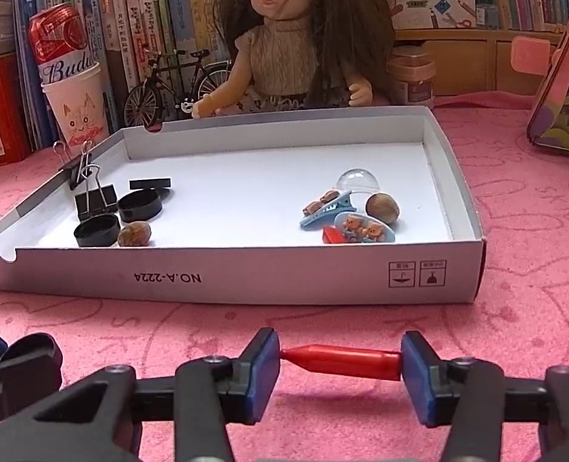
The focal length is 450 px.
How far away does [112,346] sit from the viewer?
20.6cm

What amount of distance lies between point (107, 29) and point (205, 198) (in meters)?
0.354

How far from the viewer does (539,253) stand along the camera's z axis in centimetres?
22.7

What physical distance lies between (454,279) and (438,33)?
1.295 ft

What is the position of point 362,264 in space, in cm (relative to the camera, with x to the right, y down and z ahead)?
(3.5, 1.5, 19.9)

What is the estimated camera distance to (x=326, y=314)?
0.212 m

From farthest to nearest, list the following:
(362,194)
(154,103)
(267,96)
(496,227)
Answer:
(154,103)
(267,96)
(362,194)
(496,227)

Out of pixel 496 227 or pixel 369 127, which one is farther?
pixel 369 127

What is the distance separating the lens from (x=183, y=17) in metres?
0.534

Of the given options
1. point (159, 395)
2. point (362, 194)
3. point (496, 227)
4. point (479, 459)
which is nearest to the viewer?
point (479, 459)

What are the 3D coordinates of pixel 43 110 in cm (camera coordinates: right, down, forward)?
(-34.3, -16.7, 55.3)

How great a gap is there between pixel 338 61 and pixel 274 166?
0.441 ft

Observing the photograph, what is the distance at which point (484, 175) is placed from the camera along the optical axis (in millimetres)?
323

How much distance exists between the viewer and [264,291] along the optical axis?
21.6 cm

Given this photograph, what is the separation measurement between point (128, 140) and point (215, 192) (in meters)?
0.158

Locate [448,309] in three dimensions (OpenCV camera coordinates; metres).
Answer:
(0.077, 0.038, 0.202)

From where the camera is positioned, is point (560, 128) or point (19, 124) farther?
point (19, 124)

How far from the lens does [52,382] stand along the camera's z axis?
15.5cm

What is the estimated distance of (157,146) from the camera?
1.433ft

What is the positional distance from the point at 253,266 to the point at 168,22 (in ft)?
1.497

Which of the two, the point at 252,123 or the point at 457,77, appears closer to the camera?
the point at 252,123

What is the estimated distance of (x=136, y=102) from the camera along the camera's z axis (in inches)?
21.83

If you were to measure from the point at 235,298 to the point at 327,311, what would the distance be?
0.151 feet
